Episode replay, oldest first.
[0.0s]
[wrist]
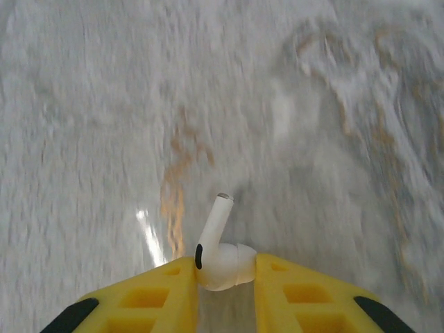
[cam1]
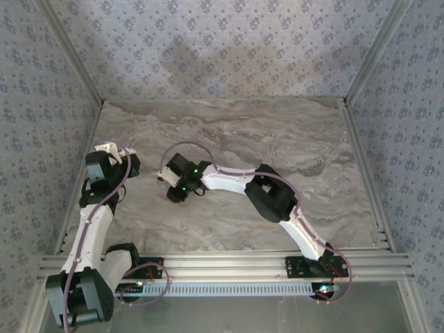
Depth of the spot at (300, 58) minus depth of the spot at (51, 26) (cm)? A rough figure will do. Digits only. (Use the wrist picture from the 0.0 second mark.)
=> -3
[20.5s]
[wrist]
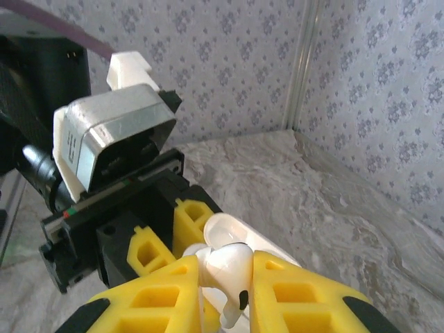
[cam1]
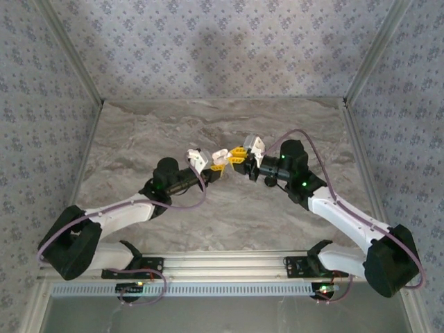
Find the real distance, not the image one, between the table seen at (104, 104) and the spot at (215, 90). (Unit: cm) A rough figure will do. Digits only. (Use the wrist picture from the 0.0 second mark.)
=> 5
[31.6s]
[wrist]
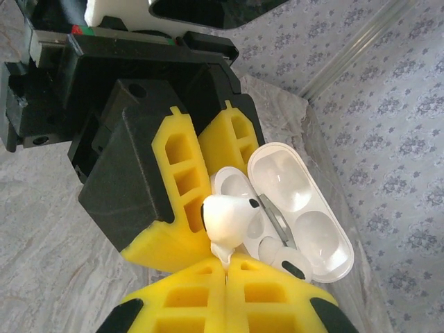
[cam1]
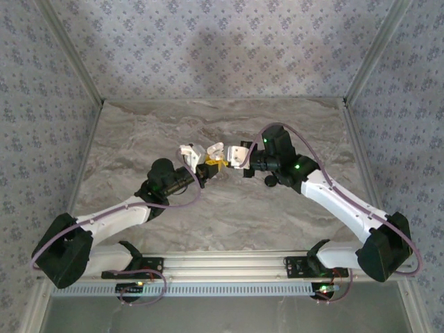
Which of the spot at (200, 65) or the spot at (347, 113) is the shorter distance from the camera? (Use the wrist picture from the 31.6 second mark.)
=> spot at (200, 65)
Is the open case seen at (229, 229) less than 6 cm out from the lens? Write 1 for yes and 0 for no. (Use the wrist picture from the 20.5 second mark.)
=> 0
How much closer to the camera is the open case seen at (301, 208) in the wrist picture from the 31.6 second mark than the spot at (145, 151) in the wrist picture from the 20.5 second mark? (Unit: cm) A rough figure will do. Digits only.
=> 2
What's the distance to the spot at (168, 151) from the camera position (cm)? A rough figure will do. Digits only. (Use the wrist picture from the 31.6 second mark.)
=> 9
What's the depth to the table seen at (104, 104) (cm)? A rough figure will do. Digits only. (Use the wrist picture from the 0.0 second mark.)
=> 12
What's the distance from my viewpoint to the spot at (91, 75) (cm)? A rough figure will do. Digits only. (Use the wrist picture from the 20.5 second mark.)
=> 60
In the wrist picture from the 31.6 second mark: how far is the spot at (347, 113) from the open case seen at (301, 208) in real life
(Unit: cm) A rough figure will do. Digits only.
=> 66
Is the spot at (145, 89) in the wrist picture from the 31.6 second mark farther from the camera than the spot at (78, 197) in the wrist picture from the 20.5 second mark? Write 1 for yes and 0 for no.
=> 0
